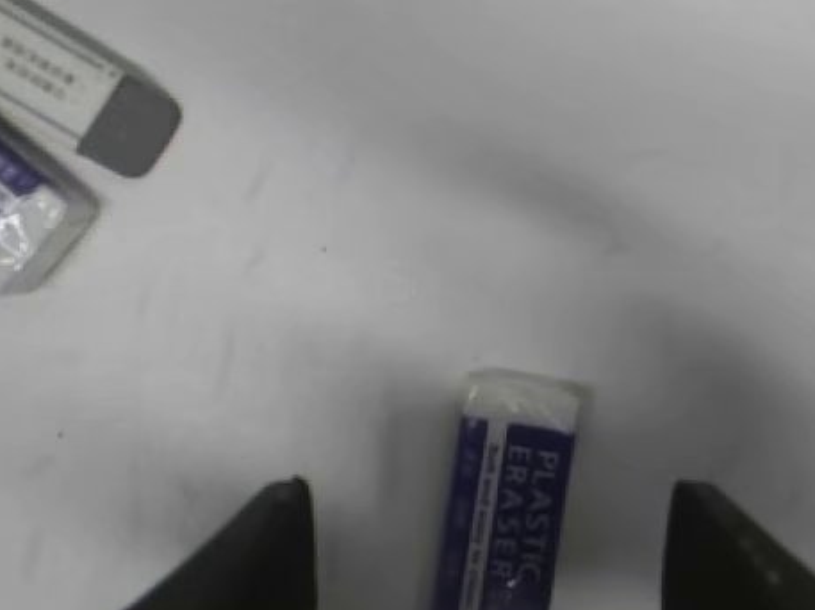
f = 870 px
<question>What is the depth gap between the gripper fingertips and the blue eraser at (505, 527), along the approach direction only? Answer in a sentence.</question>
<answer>Ignoring sideways offset, the blue eraser at (505, 527) is ahead of the fingertips along the gripper's pointing direction by 2.1 centimeters.</answer>
